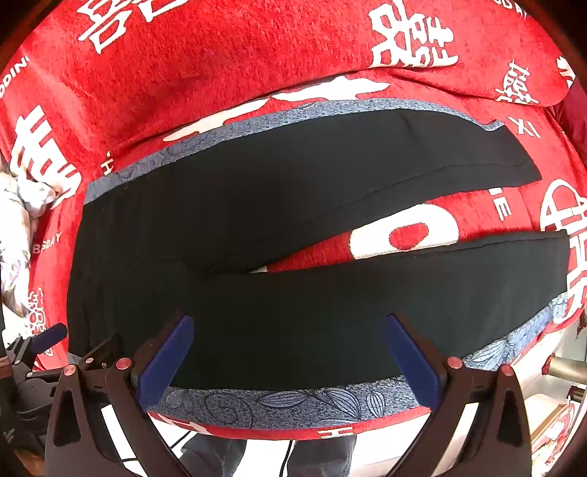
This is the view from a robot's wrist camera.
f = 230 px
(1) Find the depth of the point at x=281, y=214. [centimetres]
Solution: 20.6cm
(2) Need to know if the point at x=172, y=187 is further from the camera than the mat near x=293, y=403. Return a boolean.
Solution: True
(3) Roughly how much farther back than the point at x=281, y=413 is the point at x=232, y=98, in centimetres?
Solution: 9.6cm
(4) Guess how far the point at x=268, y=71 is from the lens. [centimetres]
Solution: 22.4cm
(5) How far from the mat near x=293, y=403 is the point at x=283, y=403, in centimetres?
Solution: 0.9cm
